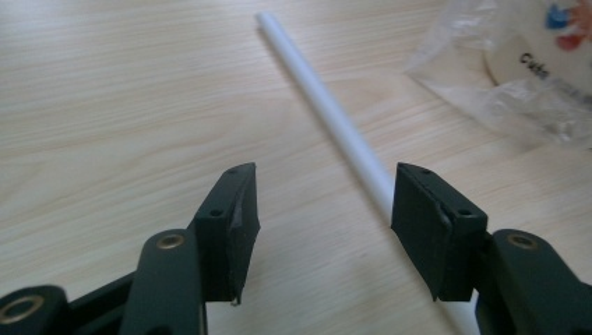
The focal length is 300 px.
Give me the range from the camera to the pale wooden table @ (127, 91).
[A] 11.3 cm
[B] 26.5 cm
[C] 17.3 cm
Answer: C
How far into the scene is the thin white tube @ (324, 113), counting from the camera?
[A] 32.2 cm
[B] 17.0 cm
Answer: B
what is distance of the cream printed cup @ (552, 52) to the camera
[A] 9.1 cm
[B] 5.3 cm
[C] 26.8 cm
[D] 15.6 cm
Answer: D
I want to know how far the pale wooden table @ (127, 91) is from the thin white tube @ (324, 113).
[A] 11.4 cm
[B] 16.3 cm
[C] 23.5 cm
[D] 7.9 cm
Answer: A
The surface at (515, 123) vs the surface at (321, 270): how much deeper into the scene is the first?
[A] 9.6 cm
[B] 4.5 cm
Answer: B
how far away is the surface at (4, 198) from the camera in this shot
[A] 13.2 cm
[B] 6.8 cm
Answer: A
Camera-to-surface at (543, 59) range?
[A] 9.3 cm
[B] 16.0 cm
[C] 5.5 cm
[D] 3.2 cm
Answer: B
